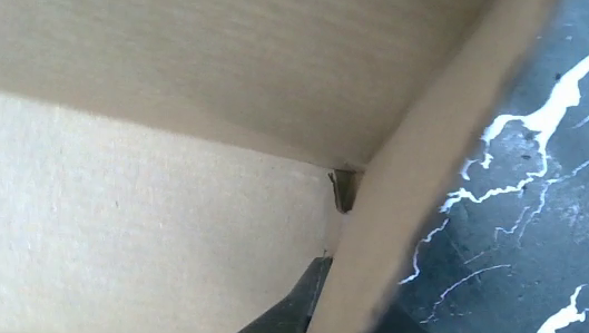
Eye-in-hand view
How far off is the spot at pixel (x=540, y=25) from whoever took this picture?
144 millimetres

Is distance camera to the spot at pixel (x=274, y=222) smaller than 100 millimetres?
no

Estimate the distance between the camera and the spot at pixel (x=202, y=228).
175 millimetres

